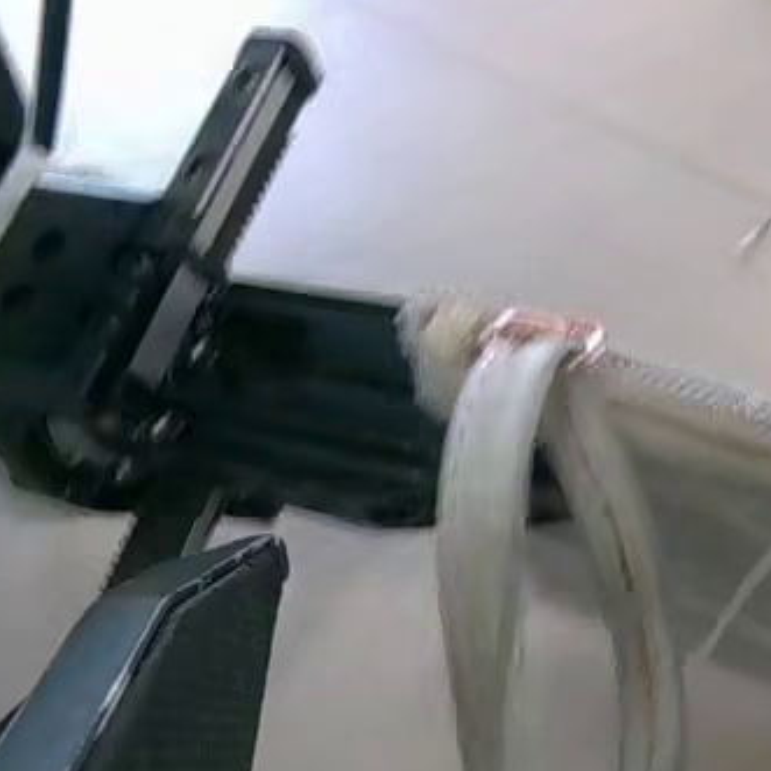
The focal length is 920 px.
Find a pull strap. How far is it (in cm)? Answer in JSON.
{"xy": [527, 392], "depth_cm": 10.2}
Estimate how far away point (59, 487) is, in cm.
14.6
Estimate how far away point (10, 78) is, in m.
0.121
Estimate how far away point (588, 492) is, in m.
0.109
